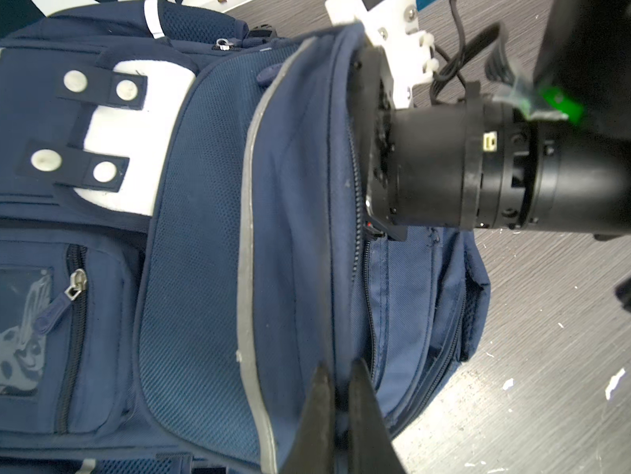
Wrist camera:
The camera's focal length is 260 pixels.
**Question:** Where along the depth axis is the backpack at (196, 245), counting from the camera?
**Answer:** 6.0 in

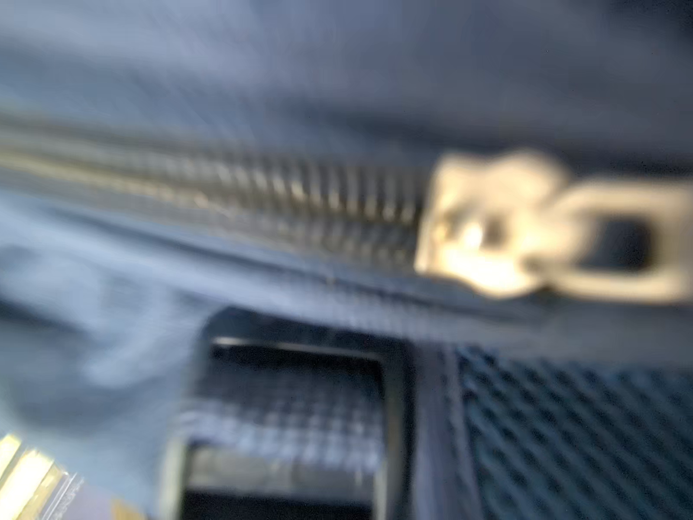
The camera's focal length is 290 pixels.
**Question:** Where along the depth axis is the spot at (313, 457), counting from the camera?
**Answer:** 2.8 in

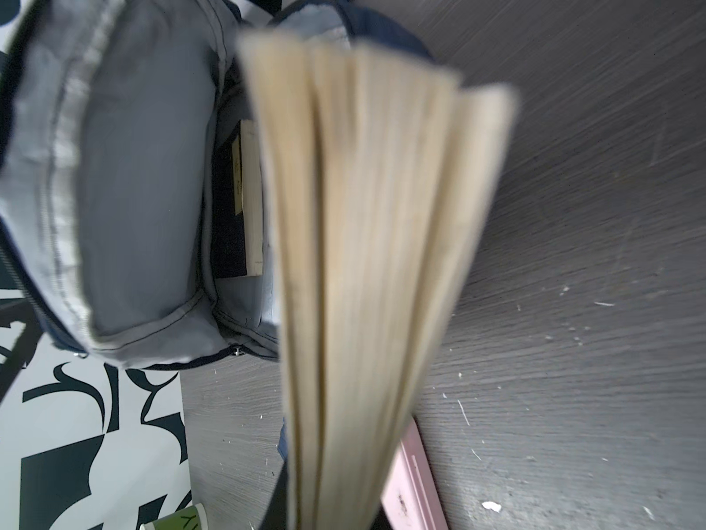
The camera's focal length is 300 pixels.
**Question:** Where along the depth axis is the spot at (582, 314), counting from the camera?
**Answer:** 7.0 in

